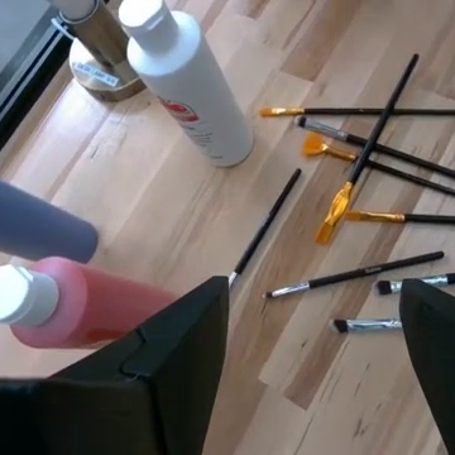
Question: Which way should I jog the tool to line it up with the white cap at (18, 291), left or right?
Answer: Left

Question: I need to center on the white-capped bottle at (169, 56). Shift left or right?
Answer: Left

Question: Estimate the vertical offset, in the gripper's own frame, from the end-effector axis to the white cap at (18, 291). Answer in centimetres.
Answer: 3.6 cm down

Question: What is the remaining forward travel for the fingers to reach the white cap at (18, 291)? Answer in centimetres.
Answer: Around 7.2 cm

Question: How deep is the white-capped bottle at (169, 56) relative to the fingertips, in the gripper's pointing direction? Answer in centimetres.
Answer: Around 16.9 cm

